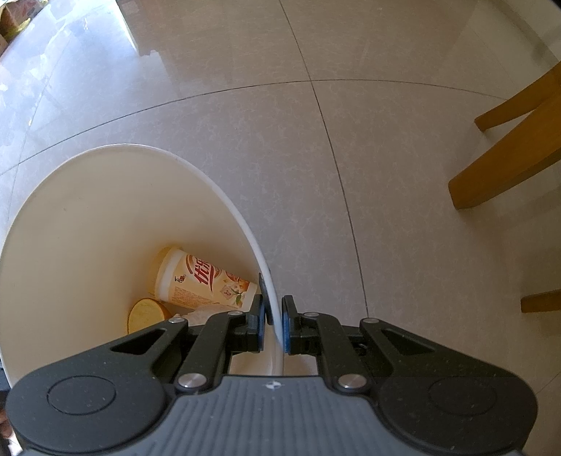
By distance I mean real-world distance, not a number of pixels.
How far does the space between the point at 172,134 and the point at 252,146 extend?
19.6cm

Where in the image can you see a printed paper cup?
(202,281)

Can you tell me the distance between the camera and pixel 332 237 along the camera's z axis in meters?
0.495

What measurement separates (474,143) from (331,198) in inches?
18.95

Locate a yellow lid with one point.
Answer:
[146, 313]

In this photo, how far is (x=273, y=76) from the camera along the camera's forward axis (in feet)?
2.020

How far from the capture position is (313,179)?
52.8 cm

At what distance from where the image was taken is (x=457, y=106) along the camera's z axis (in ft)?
2.013

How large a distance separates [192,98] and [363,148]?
42.8 cm

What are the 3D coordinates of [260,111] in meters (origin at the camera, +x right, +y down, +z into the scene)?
(-0.047, -0.271, 0.581)

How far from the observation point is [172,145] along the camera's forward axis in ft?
1.823

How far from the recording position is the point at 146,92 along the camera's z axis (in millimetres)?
596

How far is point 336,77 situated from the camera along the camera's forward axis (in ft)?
2.065

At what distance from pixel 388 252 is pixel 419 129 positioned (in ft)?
1.134

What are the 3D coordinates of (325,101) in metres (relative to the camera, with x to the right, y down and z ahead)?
(0.106, -0.311, 0.599)

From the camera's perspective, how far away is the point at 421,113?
0.600m
